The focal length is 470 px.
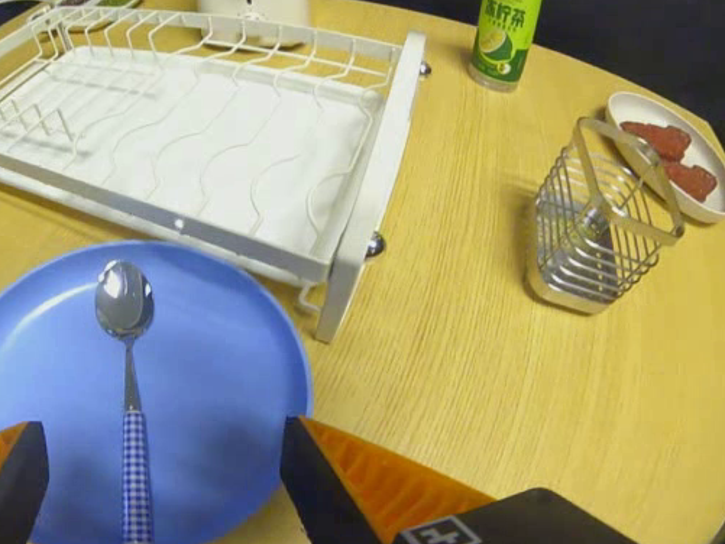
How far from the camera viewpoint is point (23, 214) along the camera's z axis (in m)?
0.292

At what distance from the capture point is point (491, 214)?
36.4 cm

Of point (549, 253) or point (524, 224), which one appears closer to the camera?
point (549, 253)

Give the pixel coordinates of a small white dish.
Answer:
(673, 155)

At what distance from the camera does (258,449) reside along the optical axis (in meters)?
0.217

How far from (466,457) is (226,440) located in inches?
5.22

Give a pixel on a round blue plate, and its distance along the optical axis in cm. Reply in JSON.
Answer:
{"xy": [39, 384], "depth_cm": 20.9}

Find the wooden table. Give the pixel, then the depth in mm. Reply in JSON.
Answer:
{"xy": [502, 413], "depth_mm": 264}

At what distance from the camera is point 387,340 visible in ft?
0.930

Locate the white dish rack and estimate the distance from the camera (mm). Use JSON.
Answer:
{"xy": [170, 130], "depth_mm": 355}

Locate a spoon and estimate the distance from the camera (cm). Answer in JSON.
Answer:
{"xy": [128, 384], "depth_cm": 22.5}

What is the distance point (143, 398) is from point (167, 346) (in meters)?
0.036

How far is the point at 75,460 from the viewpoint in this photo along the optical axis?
19.5 centimetres

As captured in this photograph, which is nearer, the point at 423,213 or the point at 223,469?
the point at 223,469

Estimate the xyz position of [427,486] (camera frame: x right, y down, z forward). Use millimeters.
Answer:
(22, 61, 110)

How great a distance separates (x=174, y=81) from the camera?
1.305 feet

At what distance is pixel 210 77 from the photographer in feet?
1.340

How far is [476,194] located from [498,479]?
0.240m

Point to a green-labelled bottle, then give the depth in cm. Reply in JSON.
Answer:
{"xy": [510, 10], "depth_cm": 39.9}

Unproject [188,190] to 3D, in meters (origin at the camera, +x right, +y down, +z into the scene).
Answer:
(-0.123, -0.068, 0.321)

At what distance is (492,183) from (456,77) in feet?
0.623

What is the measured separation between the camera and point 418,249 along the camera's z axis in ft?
1.086

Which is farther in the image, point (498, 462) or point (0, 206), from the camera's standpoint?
point (0, 206)
